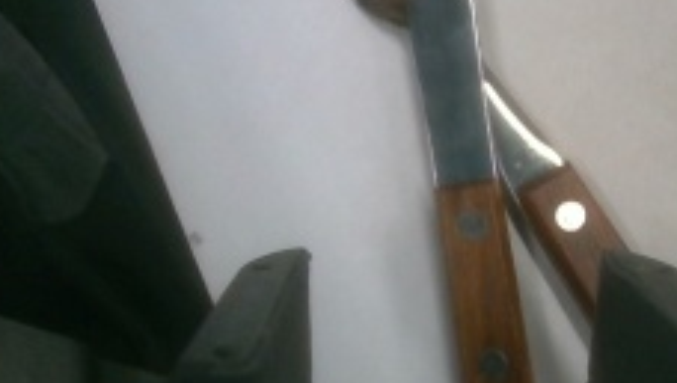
Estimate the depth separation of the spot at <31, 120> relative to the spot at <149, 13>. Roughly is fine. -> 7cm
Does the spot at <452, 307> appear closer to the camera than the spot at <354, 152> in this picture? -> Yes
From where this photo was taken, how far away is the spot at <250, 161>? Roughly is fine. -> 15cm
